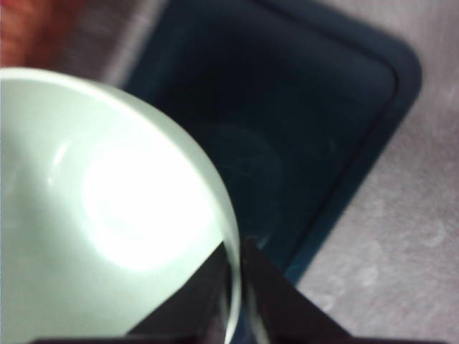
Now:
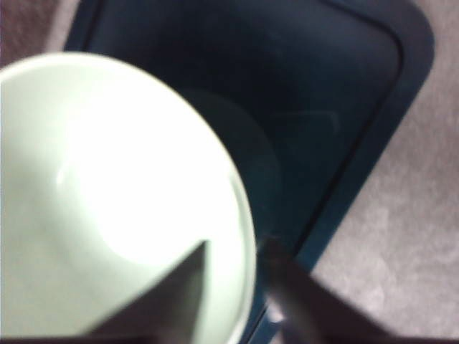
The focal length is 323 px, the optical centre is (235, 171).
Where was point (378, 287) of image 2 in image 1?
[373, 265]
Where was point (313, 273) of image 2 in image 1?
[321, 252]
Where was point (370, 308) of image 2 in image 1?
[366, 283]
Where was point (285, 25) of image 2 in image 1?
[308, 54]
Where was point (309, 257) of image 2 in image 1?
[318, 237]
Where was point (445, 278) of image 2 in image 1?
[429, 260]
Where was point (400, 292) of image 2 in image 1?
[392, 270]
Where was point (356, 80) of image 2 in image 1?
[362, 98]
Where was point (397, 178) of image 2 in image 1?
[392, 176]
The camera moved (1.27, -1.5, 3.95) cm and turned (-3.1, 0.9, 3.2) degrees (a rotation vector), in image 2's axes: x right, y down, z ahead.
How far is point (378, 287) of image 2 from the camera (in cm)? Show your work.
Same point in image 1: (373, 265)
Lens distortion: small
With the camera's turn undone = (373, 265) rotated by (3.1, -0.9, -3.2) degrees = (370, 238)
Shift in y = 238 - 287 = -49 px
Pixels from centre = 238 - 171 = 67 px
Depth = (focal length × move down - pixels from centre × move ahead) / shift = (323 × (-1.5) - 67 × 3.95) / (-49) = (-484.5 - 264.65) / (-49) = -749.15 / (-49) = 15.3 cm
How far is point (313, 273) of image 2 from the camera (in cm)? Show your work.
Same point in image 1: (321, 252)
Lens distortion: small
With the camera's turn undone = (321, 252) rotated by (3.1, -0.9, -3.2) degrees = (318, 229)
Shift in y = 229 - 273 = -44 px
Pixels from centre = 229 - 171 = 58 px
Depth = (focal length × move down - pixels from centre × move ahead) / shift = (323 × (-1.5) - 58 × 3.95) / (-44) = (-484.5 - 229.1) / (-44) = -713.6 / (-44) = 16.2 cm
